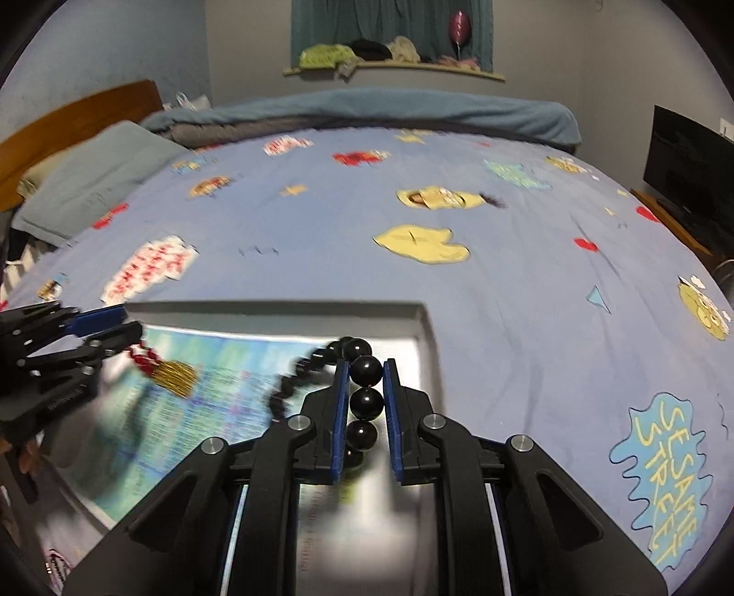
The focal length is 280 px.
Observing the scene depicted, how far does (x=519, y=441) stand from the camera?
0.060 meters

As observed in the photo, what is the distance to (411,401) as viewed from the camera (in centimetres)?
8.5

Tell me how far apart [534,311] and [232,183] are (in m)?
0.590

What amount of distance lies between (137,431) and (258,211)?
1.129ft

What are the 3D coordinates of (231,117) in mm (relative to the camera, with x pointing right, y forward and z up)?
(-517, 850, 720)

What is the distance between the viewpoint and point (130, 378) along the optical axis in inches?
7.16

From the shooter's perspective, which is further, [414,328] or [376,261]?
[376,261]

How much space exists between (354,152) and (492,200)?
0.378 m

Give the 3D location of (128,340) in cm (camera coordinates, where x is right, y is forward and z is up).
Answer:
(-17.4, 15.3, -2.9)

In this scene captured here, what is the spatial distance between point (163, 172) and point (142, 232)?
0.472m

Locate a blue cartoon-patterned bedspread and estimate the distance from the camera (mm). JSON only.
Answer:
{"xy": [505, 284], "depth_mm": 237}

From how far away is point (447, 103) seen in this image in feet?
2.571

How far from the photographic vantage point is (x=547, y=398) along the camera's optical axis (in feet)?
0.494

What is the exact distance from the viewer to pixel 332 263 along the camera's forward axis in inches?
11.00

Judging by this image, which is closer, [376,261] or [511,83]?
[376,261]

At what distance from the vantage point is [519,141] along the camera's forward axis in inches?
29.67

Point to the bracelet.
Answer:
(365, 404)

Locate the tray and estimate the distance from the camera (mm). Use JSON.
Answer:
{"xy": [427, 349], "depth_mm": 166}

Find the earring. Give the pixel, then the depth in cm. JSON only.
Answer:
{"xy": [170, 369], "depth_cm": 19.1}

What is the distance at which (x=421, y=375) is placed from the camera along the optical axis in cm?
17.2

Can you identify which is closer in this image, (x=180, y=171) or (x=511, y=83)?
(x=180, y=171)
